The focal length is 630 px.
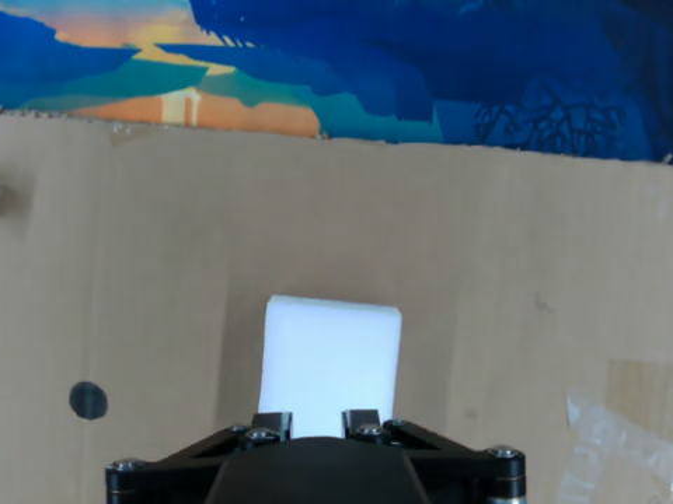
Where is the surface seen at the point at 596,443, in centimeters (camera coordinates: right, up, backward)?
(14.5, -10.7, -35.8)

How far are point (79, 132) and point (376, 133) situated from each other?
0.165 metres

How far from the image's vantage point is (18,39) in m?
0.352

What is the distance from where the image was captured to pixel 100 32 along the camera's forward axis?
1.154 ft

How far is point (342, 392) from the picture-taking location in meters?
0.325

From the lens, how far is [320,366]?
0.325 meters

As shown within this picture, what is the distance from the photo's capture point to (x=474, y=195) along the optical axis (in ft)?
1.152

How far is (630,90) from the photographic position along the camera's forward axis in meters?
0.349

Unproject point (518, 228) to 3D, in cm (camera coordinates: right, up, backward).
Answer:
(10.0, 1.3, -35.2)

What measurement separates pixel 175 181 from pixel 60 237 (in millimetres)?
73

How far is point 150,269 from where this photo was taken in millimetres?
355

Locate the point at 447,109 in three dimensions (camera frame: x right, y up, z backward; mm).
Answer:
(61, 78, -351)

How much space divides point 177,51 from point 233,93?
3.9 centimetres

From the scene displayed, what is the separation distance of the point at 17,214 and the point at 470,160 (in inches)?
10.03

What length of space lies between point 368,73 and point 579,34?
115mm

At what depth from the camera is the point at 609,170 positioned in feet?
1.148

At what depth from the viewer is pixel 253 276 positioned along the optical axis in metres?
0.355

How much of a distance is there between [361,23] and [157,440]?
261mm
